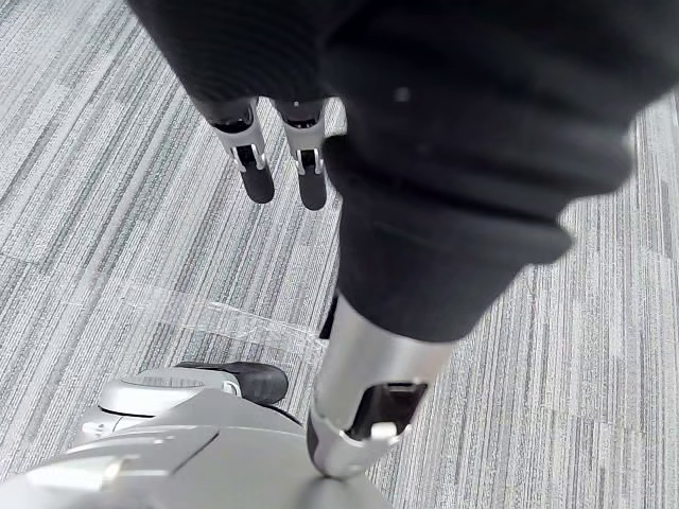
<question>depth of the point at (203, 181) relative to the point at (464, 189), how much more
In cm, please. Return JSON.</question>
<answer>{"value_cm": 54.1}</answer>
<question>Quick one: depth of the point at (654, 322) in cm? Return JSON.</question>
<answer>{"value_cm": 82.0}</answer>
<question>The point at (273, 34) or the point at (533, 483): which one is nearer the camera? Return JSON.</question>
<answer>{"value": "point at (273, 34)"}</answer>
